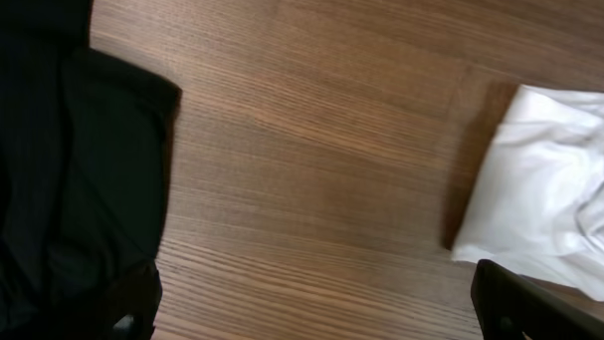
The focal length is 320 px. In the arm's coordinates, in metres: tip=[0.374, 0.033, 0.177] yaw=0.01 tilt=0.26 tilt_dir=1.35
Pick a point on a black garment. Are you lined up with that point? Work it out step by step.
Black garment: at (87, 107)
Going straight down, the gripper lands at: (304, 156)
Error right in the picture ≈ -0.166 m
Error up in the picture ≈ 0.042 m
Picture right, in the arm's axes = (cos(yaw), sin(yaw)) = (cos(0.01), sin(0.01)) = (1.000, 0.010)
Picture up, in the arm's axes = (-sin(yaw), cos(yaw)) = (-0.010, 1.000)
Move = error right × picture right + error up × picture up = -0.166 × (1.000, 0.010) + 0.042 × (-0.010, 1.000) = (-0.166, 0.040) m
New position = tip + move = (0.374, 0.033) + (-0.166, 0.040) = (0.208, 0.073) m
Distance to move = √((-0.166)² + 0.040²) = 0.171 m
Lined up (within 0.02 m)? 0.171 ≥ 0.02, so no
